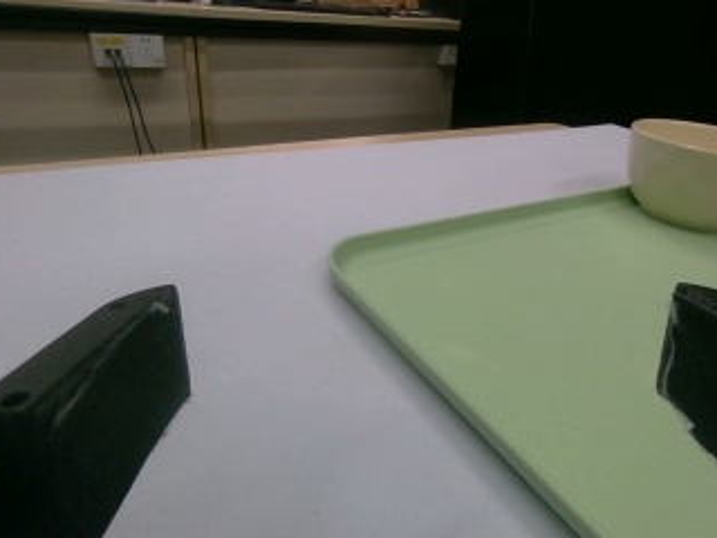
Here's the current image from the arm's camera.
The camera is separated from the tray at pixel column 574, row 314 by 10 inches.
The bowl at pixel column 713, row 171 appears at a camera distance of 13 inches.
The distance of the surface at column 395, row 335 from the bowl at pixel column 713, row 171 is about 11 inches.
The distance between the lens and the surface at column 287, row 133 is 65 inches.
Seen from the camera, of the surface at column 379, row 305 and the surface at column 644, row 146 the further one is the surface at column 644, row 146.
